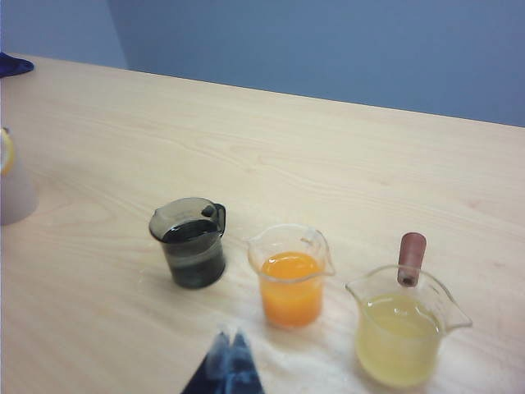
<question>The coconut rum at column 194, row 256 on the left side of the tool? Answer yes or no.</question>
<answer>Yes.</answer>
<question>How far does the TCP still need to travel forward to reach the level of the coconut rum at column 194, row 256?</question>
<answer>0.17 metres from the fingertips.</answer>
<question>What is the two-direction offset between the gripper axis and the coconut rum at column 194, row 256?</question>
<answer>Move the gripper 0.06 metres to the left and 0.12 metres down.</answer>
